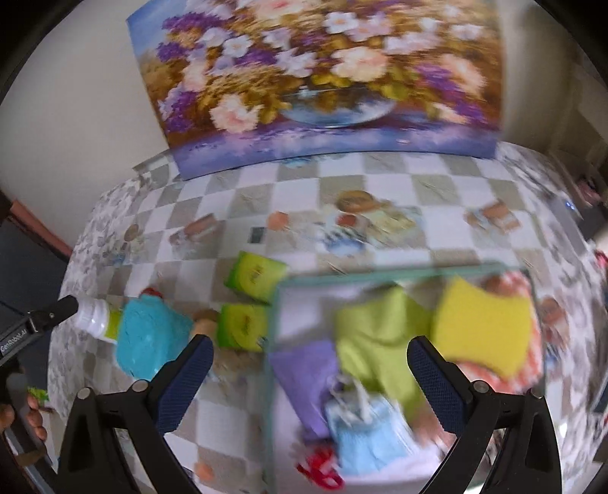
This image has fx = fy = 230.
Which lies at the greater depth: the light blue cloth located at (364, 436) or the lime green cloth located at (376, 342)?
The lime green cloth sits farther back.

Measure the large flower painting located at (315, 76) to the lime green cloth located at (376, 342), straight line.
They're about 34.1 cm apart.

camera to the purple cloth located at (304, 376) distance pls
Around 18.8 cm.

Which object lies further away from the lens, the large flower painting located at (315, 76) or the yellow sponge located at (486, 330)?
The large flower painting is more distant.

